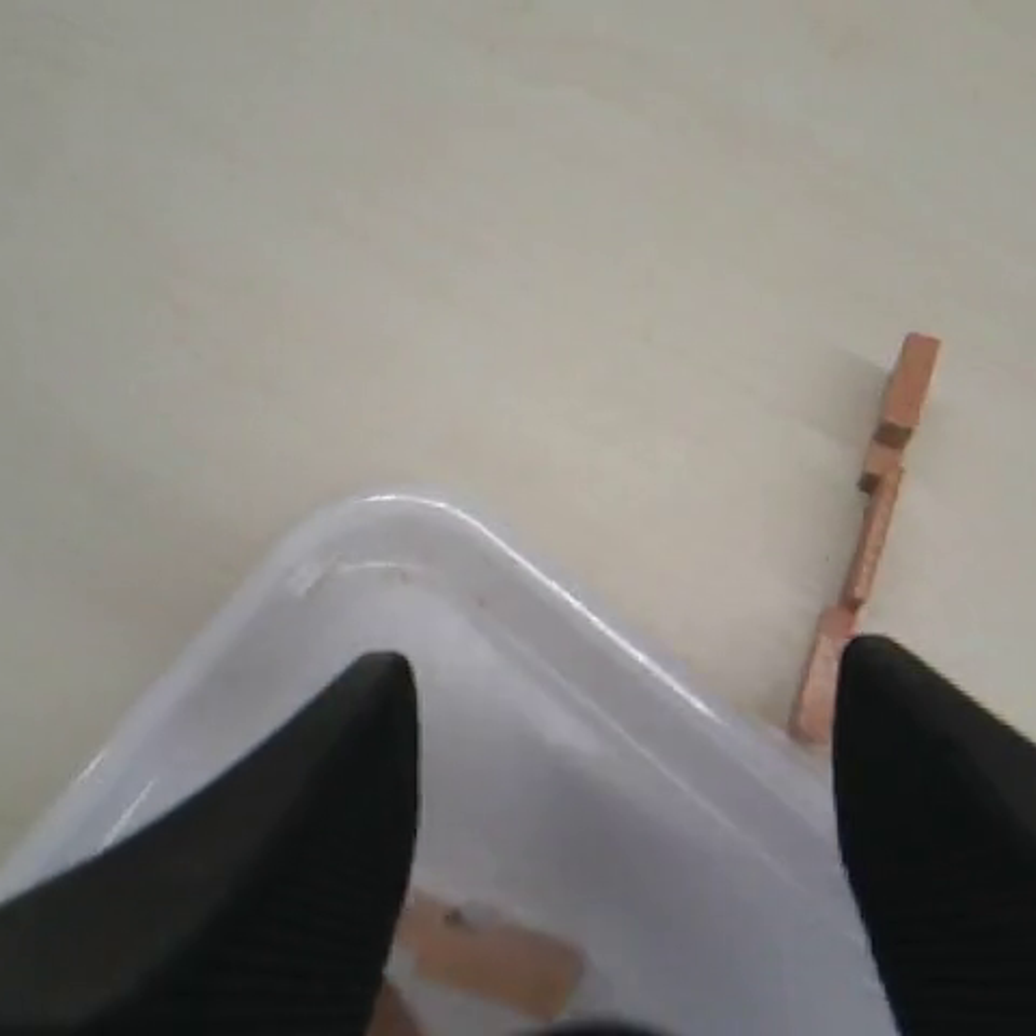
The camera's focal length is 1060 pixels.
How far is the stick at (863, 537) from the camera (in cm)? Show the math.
Physical size ≈ 8.0 cm
Edge pixels: (805, 744), (921, 335)
Size in pixels = sqrt((921 - 805)^2 + (744 - 335)^2) = 425 px
Distance = focal length * physical size / size in pixels = 1060 * 8.0 / 425 = 20.0 cm
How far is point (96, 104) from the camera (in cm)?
25.2
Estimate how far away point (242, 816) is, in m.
0.080
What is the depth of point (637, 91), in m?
0.240
